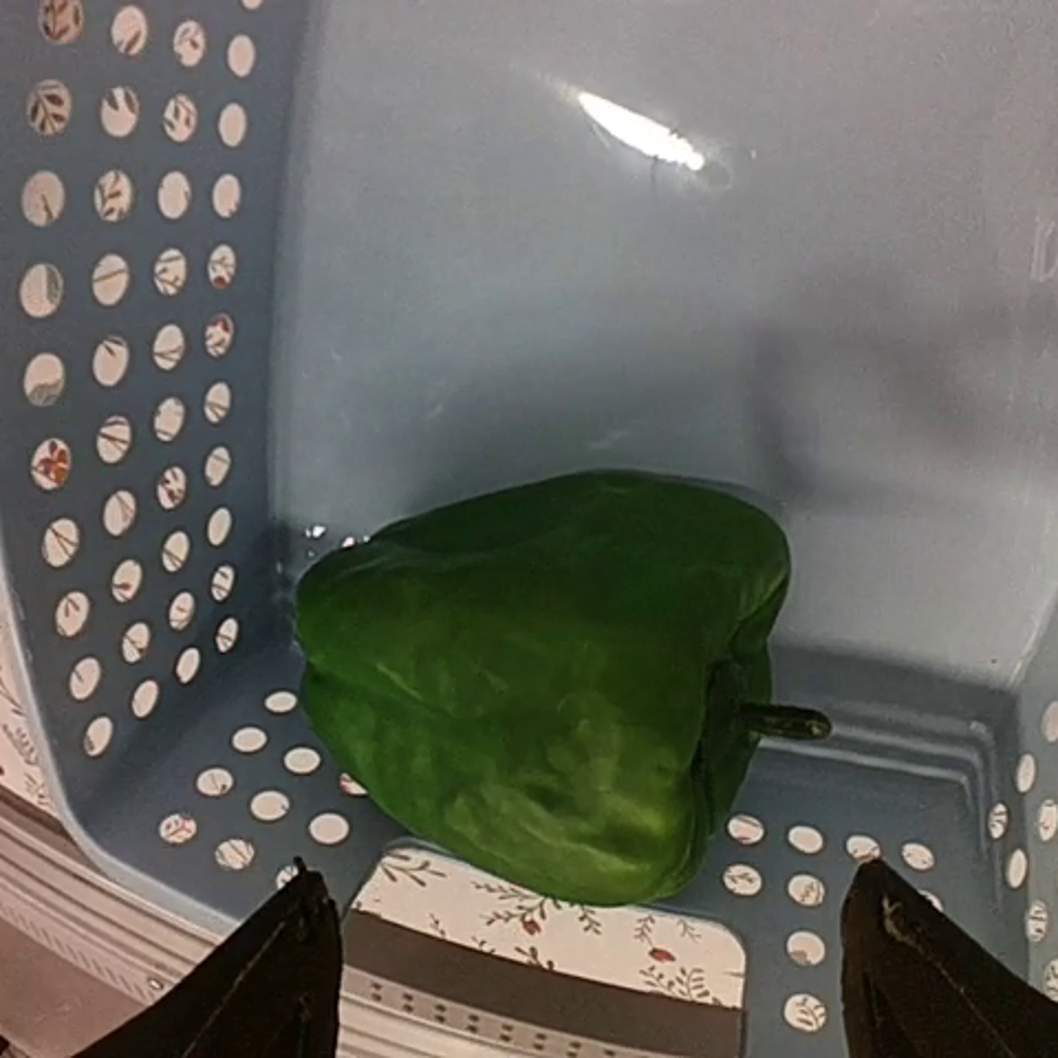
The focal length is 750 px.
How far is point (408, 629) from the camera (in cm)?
12.2
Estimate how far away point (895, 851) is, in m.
0.145
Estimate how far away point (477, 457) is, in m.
0.162
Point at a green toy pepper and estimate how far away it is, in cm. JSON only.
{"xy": [558, 671], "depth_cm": 11.3}
